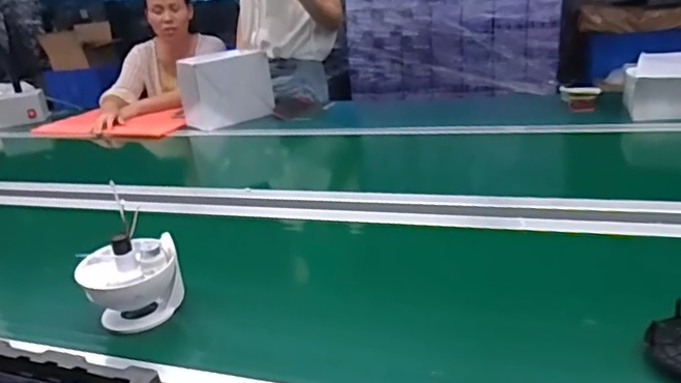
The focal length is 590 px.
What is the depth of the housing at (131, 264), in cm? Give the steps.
Endpoints: (113, 181), (114, 332)
Physical size ≈ 19.7 cm
Size in the image = √((114 - 113)² + (332 - 181)²) = 151 px
Depth = focal length × physical size / size in the image = 590 × 19.7 / 151 = 77.0 cm
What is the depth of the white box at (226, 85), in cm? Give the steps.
Endpoints: (181, 98), (271, 80)
Physical size ≈ 27.3 cm
Size in the image = √((271 - 181)² + (98 - 80)²) = 92 px
Depth = focal length × physical size / size in the image = 590 × 27.3 / 92 = 175.1 cm
